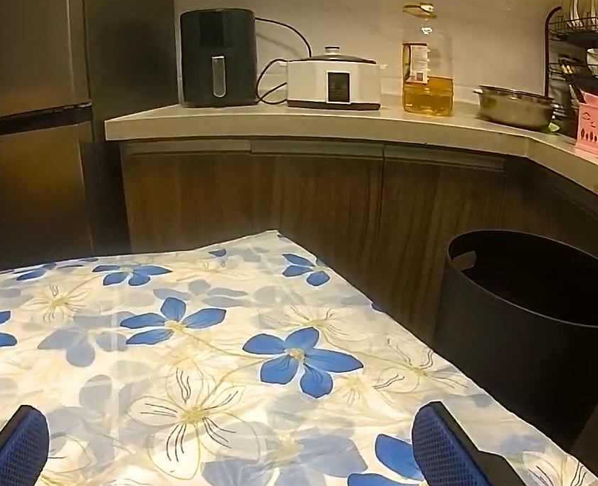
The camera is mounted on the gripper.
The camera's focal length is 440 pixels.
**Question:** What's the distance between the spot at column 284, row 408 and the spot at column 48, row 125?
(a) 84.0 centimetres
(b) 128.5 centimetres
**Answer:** (a)

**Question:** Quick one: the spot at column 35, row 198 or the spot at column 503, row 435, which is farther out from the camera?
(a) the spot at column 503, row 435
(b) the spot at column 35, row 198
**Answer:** (b)

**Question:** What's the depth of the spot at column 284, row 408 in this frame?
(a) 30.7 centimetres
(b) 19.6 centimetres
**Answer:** (a)

